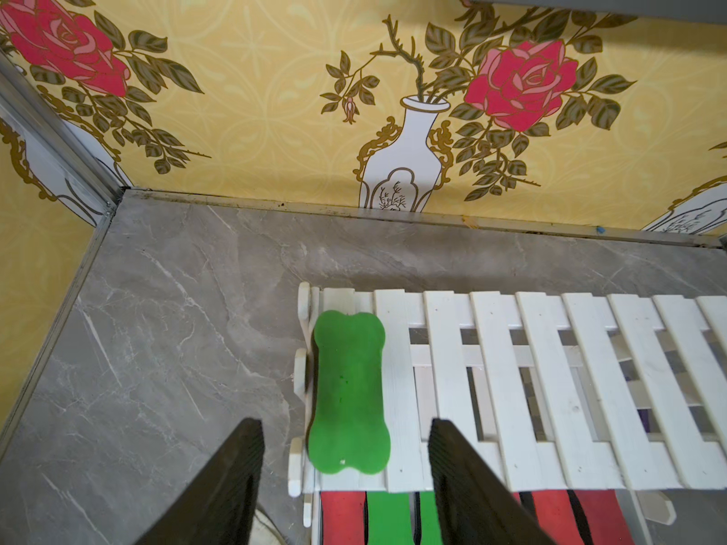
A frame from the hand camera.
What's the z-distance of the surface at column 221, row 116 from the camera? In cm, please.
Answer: 41.4 cm.
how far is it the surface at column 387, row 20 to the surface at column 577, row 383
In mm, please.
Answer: 355 mm.
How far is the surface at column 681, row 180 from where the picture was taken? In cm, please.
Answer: 52.7 cm.
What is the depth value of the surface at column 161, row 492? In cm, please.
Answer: 36.1 cm.
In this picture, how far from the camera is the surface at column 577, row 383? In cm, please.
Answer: 20.5 cm.
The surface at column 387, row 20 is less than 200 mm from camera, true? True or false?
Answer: False.
